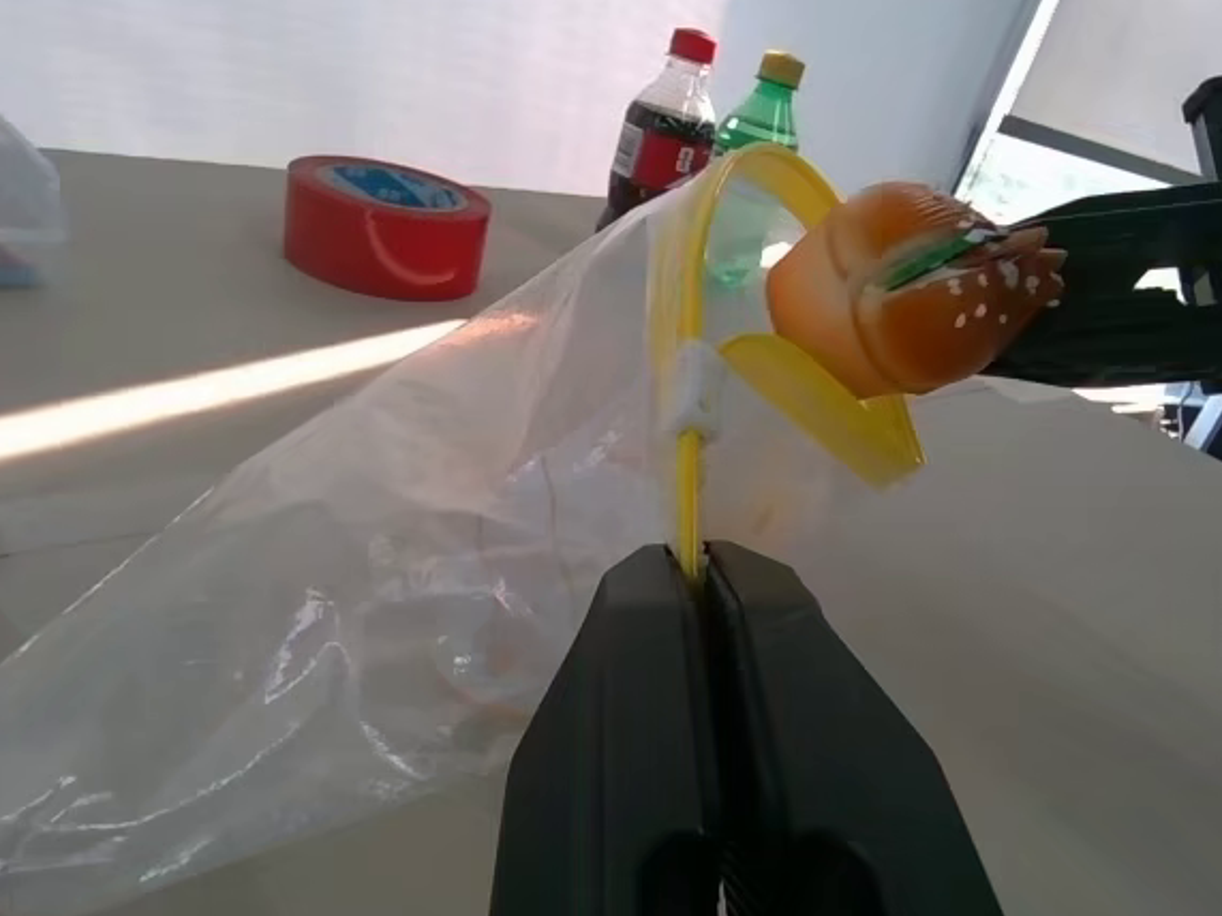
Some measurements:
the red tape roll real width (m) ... 0.106
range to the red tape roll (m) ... 0.444
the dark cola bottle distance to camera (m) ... 0.531
